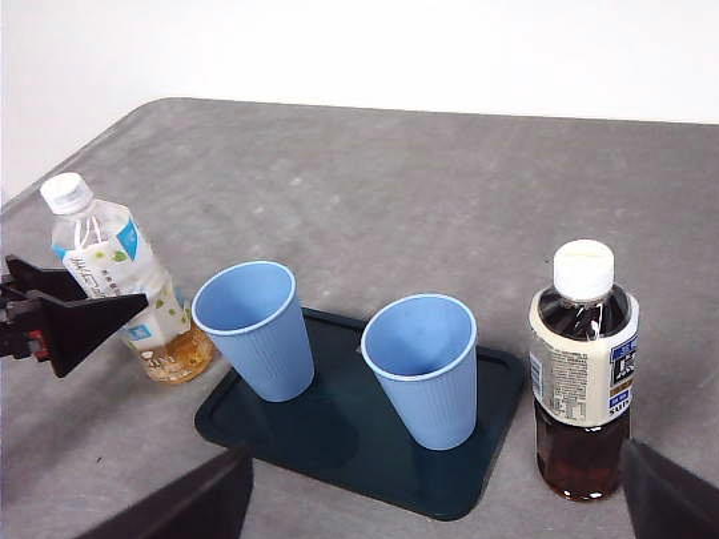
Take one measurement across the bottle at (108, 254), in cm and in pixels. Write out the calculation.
Actual size ~ 20.5 cm
Endpoints: (51, 178), (197, 373)
Size in pixels = sqrt((197 - 51)**2 + (373 - 178)**2) = 244 px
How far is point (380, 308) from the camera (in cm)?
59.7
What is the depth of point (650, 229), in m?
0.619
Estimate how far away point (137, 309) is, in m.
0.480
